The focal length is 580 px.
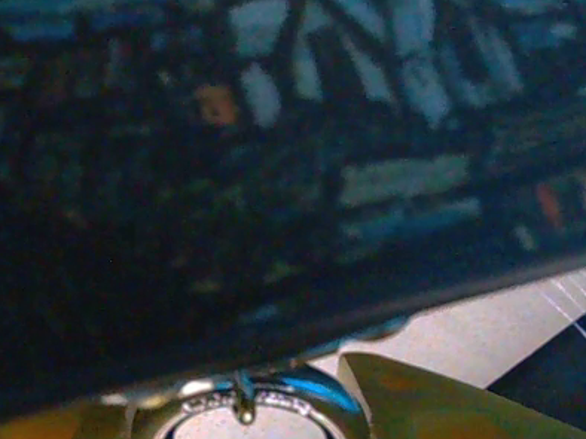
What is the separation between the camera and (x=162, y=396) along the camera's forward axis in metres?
0.074

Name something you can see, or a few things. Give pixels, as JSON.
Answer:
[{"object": "dark painted box", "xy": [208, 81]}]

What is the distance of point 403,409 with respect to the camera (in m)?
0.073

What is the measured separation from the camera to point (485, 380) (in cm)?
75.9

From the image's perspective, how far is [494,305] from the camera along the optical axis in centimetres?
57.0

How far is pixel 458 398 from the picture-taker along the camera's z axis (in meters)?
0.073

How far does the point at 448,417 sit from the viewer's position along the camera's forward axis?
0.070 metres

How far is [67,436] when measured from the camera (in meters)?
0.064
